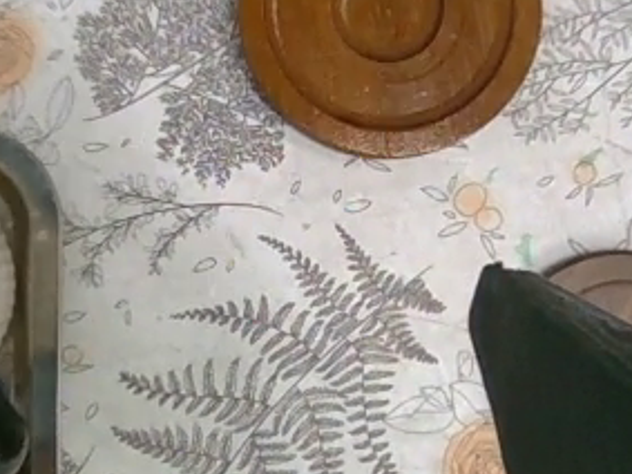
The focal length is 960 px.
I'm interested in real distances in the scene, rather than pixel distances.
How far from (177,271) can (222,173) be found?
0.04 m

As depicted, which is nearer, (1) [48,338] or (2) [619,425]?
(2) [619,425]

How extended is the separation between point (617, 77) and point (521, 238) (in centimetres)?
6.9

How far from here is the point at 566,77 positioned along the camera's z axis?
361 millimetres

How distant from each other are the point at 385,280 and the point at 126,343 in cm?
9.7

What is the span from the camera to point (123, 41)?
0.35m

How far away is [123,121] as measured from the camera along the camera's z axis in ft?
1.14

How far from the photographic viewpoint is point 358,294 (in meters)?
0.36

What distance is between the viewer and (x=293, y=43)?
1.130 feet

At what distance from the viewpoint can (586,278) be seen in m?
0.36

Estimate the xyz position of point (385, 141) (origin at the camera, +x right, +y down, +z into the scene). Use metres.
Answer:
(0.024, -0.034, 0.346)

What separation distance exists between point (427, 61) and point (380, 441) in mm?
138

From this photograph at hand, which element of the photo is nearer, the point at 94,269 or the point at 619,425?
the point at 619,425

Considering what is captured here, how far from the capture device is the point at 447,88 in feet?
1.14

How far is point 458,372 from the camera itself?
360 mm

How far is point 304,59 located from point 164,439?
147 millimetres

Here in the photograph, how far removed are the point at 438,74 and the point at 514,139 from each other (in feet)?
0.12

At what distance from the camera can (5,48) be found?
13.56 inches

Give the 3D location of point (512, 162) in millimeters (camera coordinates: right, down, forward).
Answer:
(71, -28, 360)

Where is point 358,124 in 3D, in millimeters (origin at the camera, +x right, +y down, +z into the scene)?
(14, -41, 347)
